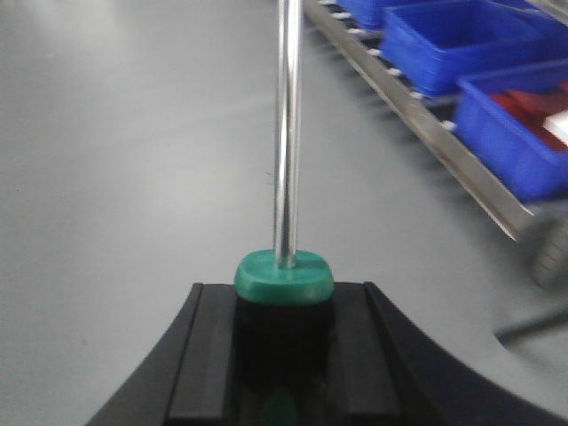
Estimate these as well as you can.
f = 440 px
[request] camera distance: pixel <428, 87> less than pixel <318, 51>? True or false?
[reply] True
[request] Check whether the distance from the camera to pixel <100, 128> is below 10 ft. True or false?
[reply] True
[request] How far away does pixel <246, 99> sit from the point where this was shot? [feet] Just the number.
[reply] 6.9
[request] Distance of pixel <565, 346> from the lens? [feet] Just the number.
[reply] 4.0
